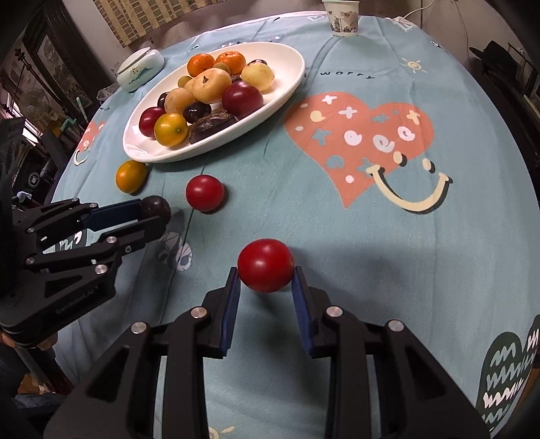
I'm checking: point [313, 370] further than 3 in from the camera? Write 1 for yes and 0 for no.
1
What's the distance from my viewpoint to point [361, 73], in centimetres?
19.7 cm
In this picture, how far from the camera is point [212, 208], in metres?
0.164 m
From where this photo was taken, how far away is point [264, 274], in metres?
0.107 m
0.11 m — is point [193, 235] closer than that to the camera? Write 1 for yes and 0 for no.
0
